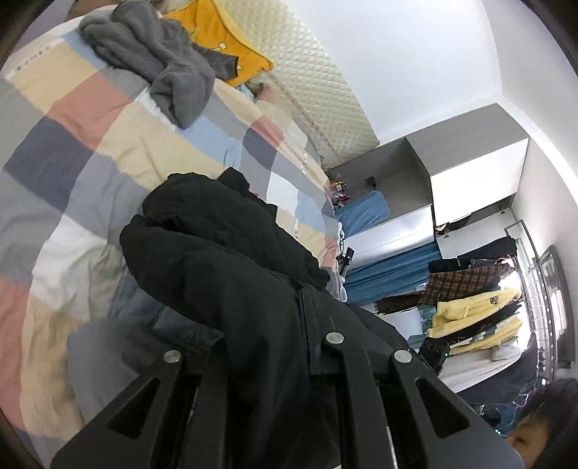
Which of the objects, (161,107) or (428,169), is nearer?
(161,107)

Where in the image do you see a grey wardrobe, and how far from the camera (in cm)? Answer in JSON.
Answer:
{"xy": [452, 188], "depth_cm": 124.5}

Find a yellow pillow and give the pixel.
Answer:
(231, 47)

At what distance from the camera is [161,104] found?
46.2cm

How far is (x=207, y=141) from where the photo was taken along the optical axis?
0.610m

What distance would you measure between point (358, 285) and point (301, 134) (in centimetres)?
180.5

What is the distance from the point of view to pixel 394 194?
1.682 metres

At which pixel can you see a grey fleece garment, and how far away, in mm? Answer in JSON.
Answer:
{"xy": [163, 69], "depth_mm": 434}

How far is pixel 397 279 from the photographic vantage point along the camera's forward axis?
6.947ft

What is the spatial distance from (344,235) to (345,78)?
1.159 meters

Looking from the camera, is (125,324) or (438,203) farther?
(438,203)

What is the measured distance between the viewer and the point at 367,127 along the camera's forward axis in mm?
1346

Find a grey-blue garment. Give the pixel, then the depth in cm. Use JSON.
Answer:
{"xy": [138, 306], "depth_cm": 28.3}

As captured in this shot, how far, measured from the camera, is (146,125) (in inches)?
16.61

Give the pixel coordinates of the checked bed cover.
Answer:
[90,152]

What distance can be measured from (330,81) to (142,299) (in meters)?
1.396

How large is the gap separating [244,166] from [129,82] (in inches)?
19.32

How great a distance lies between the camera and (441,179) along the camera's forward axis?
3.898 ft

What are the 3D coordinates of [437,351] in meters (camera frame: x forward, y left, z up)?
(0.377, -0.349, -0.263)

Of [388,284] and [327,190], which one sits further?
[388,284]

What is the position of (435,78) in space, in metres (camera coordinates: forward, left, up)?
(0.994, -1.061, 1.140)

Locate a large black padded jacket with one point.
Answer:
[224,260]

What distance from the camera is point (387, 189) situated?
173.7 cm
